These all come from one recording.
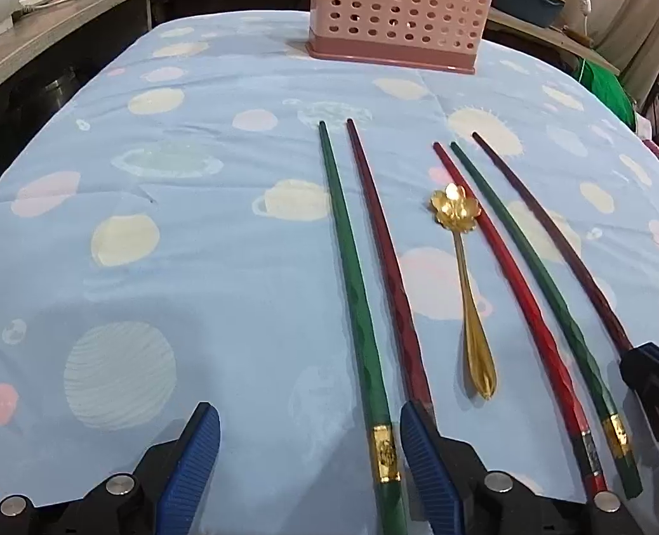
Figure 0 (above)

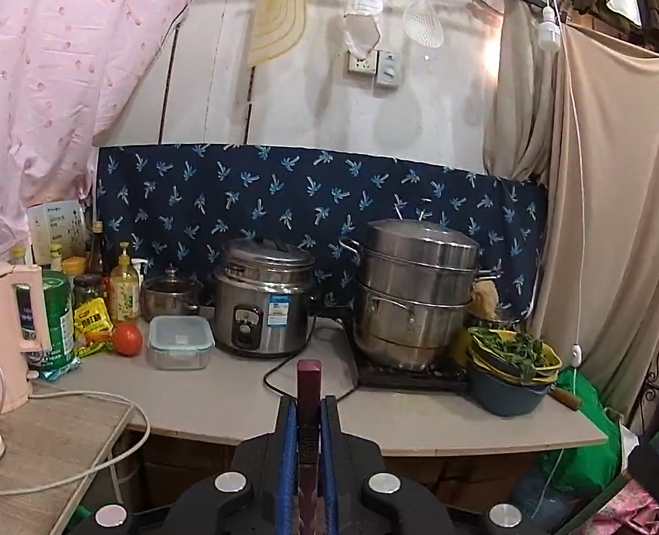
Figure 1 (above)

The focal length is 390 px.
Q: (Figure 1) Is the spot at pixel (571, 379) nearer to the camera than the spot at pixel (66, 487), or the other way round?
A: the spot at pixel (66, 487)
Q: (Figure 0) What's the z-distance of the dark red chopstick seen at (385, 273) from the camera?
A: 6.8 inches, roughly.
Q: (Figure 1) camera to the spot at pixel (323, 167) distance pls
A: Looks like 44.0 inches.
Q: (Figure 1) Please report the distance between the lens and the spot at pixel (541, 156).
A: It's roughly 45.1 inches from the lens.
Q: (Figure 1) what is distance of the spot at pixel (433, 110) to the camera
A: It's 48.5 inches away.
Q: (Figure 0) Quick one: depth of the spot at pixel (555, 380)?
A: Around 5.7 inches.
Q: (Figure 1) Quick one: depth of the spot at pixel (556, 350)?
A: About 43.9 inches.
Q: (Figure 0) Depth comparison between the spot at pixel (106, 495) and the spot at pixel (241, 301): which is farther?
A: the spot at pixel (241, 301)
